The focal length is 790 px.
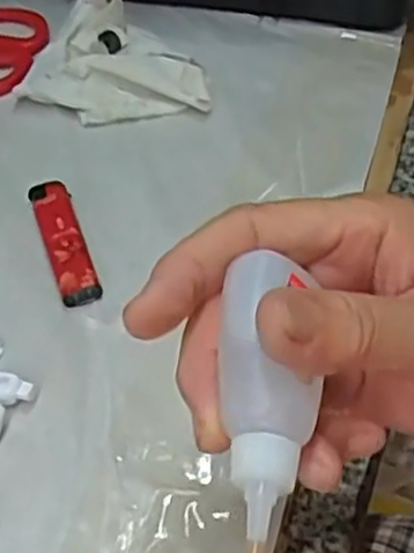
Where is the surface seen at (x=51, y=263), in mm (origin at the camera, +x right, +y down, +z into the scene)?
(-73, -6, 369)

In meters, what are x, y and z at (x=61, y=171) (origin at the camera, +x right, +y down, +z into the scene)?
(-0.076, -0.054, 0.414)

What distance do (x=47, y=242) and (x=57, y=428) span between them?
9.9cm

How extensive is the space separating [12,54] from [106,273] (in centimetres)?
19.5

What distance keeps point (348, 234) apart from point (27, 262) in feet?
0.649

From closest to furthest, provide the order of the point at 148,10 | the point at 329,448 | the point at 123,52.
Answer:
the point at 329,448, the point at 123,52, the point at 148,10

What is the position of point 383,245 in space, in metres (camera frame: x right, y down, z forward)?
(0.049, -0.008, 0.222)

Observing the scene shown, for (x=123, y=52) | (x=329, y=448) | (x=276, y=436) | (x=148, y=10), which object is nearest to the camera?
(x=276, y=436)

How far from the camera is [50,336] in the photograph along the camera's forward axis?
0.347 m

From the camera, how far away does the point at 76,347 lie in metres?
0.343

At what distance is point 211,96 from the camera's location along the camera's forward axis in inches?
17.44

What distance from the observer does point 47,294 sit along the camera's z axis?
1.186 feet

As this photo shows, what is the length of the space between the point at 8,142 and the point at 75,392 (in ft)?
0.570

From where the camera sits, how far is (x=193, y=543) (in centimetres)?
28.3

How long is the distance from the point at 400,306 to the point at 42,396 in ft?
0.567

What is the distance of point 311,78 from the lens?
0.472m

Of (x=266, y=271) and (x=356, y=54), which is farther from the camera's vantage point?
(x=356, y=54)

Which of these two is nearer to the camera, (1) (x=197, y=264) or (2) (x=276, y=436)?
(2) (x=276, y=436)

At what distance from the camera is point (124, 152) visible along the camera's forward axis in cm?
42.8

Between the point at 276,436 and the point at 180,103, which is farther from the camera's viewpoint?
the point at 180,103

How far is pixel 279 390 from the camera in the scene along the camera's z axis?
7.77 inches

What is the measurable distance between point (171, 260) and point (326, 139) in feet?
0.766

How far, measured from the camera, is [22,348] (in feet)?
1.126
